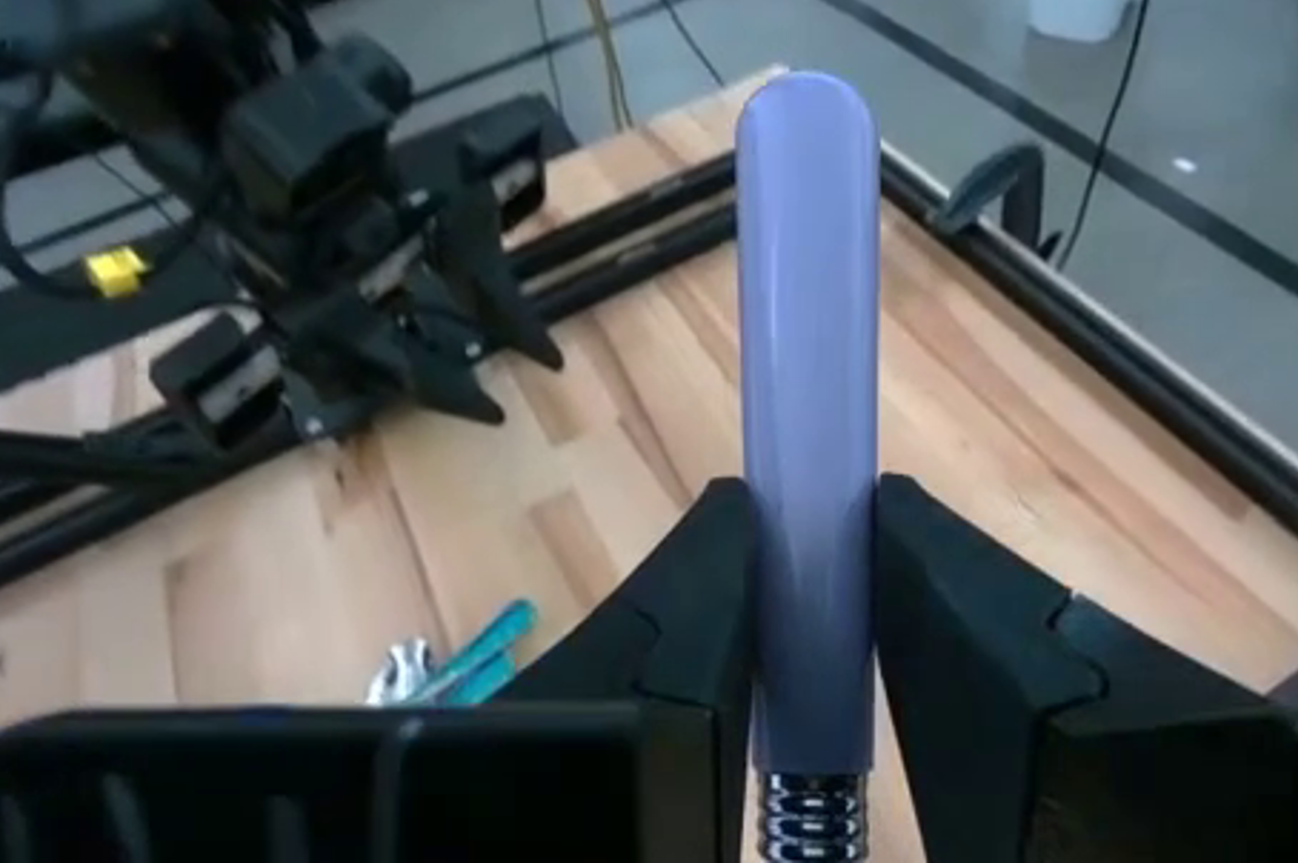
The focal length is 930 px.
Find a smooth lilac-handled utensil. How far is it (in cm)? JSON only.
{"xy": [804, 130], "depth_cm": 9.6}
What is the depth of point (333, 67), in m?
0.327
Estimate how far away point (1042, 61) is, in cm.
228.0
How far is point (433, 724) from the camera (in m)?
0.035
